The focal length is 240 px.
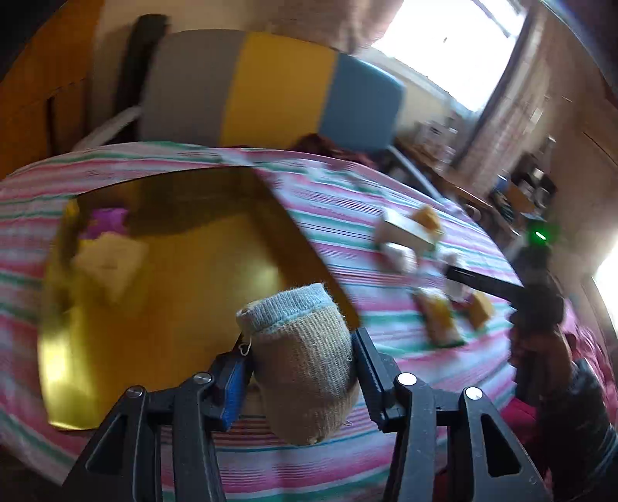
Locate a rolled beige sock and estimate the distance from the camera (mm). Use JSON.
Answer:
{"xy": [305, 355], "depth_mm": 92}

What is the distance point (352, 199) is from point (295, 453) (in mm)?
441

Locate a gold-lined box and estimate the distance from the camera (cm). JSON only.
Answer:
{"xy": [185, 278], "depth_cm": 23.4}

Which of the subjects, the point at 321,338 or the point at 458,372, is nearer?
the point at 321,338

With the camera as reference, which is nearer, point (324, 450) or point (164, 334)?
point (324, 450)

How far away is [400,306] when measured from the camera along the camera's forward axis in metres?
0.310

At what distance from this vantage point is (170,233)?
264 millimetres

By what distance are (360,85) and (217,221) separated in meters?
0.918

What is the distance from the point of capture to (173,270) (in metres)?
0.235

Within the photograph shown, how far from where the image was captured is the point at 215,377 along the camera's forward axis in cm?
7.6

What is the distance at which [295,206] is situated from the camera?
0.374 meters

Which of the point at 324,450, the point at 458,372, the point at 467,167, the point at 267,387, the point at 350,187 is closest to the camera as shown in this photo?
the point at 267,387

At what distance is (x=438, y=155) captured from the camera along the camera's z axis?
108.8 cm

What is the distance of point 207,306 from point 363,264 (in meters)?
0.223

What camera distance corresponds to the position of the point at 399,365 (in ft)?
0.802

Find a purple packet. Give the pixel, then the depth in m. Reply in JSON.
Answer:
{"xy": [106, 222], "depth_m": 0.204}

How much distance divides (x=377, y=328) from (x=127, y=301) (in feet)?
0.927

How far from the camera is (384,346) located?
257mm

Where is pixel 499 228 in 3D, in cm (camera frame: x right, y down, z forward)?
(168.0, -35.8, 150.8)

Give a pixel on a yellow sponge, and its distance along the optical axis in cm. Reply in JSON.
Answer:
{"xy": [112, 267], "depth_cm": 17.7}

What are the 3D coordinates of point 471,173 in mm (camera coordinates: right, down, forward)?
(1181, -680, 1276)
